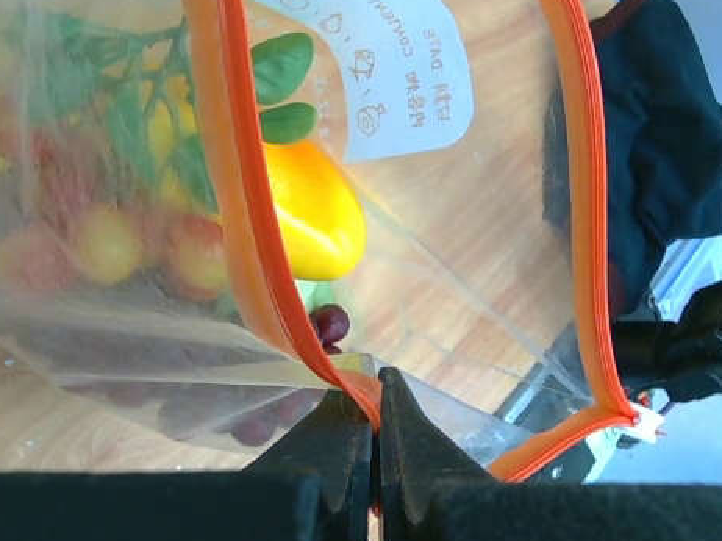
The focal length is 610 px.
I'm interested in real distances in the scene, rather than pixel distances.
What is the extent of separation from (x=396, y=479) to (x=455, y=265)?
0.403m

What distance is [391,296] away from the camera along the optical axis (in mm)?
431

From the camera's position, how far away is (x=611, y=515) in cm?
3.3

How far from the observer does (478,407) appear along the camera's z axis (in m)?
0.475

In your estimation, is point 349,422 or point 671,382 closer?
point 349,422

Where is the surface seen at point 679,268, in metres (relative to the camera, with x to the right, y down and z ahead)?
(0.353, -0.003, 0.665)

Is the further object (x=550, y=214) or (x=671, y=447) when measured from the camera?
(x=671, y=447)

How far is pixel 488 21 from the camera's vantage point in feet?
1.694

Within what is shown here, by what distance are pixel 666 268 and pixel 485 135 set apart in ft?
0.978

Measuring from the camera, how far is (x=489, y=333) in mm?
490

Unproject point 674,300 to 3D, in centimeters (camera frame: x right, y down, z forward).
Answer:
(34.8, 3.4, 66.4)

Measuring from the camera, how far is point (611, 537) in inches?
1.25

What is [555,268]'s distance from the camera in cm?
54.8

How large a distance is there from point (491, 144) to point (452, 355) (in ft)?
0.588

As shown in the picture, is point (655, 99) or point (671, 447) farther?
point (671, 447)

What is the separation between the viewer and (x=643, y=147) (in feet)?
1.749

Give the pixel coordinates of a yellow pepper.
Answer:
(307,213)

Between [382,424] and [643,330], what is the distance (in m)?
0.490
